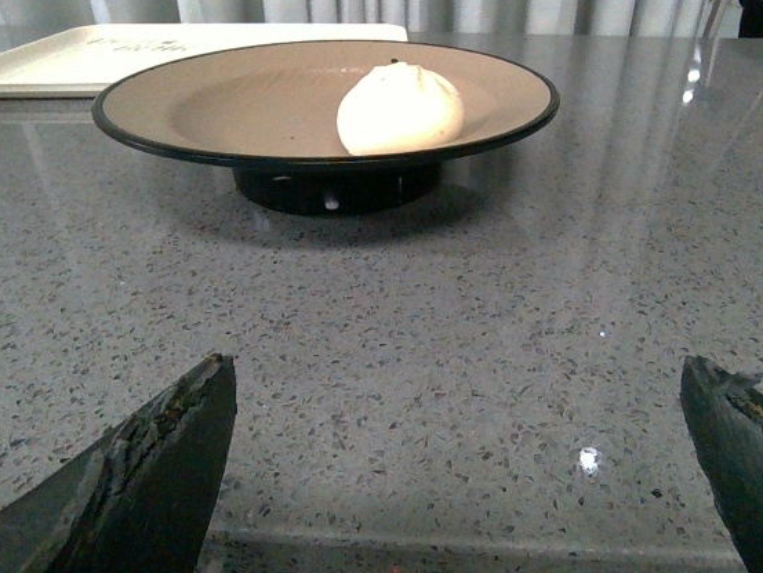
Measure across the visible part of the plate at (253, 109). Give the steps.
Physical size ≈ 19.4 cm
Edges: (103, 131), (559, 100)
Size in pixels = √((559 − 103)² + (131 − 100)²) = 457 px
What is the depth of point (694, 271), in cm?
22.1
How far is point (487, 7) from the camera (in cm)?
68.7
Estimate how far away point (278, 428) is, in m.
0.150
